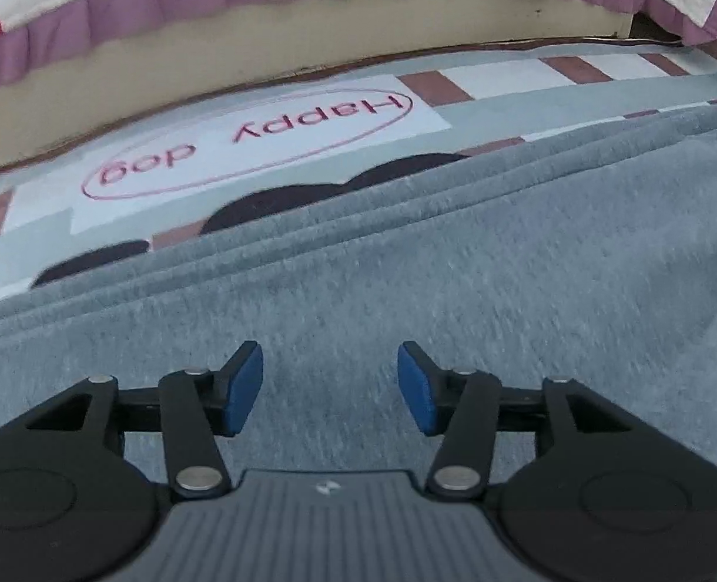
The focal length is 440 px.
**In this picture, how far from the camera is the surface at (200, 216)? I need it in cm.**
26.5 centimeters.

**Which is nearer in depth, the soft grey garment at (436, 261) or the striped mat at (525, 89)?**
The soft grey garment.

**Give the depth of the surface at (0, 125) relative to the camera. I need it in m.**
0.289 meters.

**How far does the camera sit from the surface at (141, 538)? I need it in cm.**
4.7 centimeters.

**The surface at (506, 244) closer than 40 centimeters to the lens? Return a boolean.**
True

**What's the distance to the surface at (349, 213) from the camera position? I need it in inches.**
9.0 inches.

